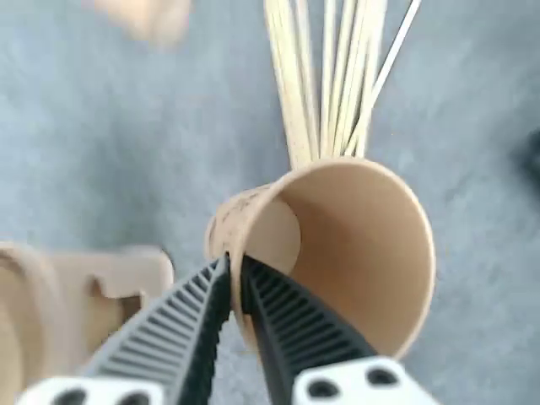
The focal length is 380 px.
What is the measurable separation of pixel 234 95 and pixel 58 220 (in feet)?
0.537

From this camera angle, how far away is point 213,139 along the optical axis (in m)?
0.277

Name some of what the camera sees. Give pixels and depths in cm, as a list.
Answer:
- paper cup (354, 254): 18.1 cm

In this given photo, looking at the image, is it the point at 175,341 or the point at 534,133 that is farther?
the point at 534,133

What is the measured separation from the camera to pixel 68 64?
29.2 cm

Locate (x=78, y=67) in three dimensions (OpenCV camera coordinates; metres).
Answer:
(-0.138, -0.099, 0.292)

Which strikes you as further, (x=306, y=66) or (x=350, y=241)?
(x=306, y=66)

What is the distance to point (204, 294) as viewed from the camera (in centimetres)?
10.9

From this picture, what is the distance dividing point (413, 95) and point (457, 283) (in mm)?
130

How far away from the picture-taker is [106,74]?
28.9 centimetres

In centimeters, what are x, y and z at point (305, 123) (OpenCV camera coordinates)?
(3.1, -5.3, 27.2)

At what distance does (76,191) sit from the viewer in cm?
29.2

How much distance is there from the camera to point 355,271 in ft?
0.590

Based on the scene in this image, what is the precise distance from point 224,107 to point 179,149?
45mm

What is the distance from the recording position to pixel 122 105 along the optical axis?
0.287m

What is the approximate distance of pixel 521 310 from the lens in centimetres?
25.0

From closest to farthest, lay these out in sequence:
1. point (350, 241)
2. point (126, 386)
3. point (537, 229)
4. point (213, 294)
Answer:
point (126, 386) → point (213, 294) → point (350, 241) → point (537, 229)

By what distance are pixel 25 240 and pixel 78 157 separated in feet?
0.249
